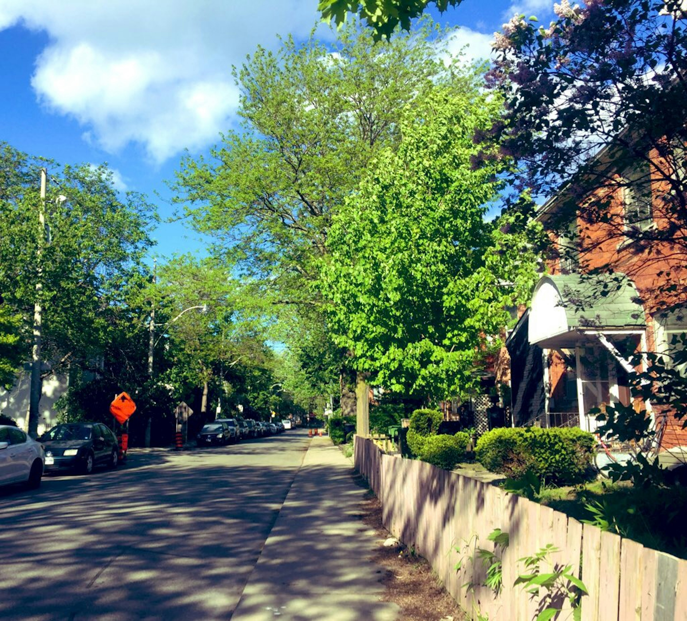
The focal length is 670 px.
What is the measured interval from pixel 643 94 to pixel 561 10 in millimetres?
1217

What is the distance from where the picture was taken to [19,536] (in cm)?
886

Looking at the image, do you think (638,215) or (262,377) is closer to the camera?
(638,215)

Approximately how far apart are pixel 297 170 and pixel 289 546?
19430mm

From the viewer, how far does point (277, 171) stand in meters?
25.4

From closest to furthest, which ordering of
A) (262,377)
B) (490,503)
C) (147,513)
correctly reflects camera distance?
(490,503) < (147,513) < (262,377)

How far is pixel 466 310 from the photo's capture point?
1614 centimetres

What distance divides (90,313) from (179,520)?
682 inches

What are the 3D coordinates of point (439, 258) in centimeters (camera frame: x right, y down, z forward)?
(223, -122, 1572)

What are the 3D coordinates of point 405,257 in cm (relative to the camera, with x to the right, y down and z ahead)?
(143, -121, 1545)

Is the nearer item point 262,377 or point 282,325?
point 282,325

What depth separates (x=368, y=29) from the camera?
25125 millimetres

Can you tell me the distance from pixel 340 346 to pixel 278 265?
806 cm

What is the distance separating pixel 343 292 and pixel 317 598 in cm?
1139

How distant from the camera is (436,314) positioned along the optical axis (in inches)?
654

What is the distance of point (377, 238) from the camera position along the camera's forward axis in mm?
16734

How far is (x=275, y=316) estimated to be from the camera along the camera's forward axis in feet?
86.3

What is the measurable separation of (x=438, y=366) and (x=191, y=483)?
6.45 m

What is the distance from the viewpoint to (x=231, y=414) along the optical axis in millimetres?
64062

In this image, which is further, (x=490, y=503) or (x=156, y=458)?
(x=156, y=458)

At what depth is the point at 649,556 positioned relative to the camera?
2.77 meters

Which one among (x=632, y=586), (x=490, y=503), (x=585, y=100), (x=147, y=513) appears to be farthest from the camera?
(x=147, y=513)

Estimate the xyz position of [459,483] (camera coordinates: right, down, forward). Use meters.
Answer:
(1.01, 1.50, 5.86)
